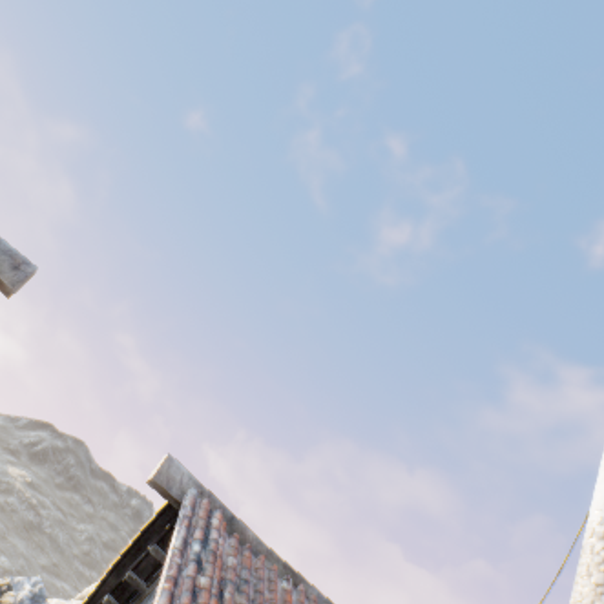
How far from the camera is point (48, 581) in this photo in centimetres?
6744

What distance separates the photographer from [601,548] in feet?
33.5

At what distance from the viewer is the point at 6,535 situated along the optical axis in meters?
65.9

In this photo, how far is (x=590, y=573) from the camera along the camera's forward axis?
998cm

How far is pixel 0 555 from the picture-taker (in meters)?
59.6

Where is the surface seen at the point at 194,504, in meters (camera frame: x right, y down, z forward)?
(-1.25, 2.21, 6.51)

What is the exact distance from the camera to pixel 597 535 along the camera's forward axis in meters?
10.4

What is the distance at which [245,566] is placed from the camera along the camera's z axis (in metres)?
6.49

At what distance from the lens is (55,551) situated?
254 ft

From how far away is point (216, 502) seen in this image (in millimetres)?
6885

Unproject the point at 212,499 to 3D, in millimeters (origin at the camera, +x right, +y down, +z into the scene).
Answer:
(-1109, 2257, 6877)

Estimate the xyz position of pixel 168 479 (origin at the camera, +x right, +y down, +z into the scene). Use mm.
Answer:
(-1578, 1995, 6646)
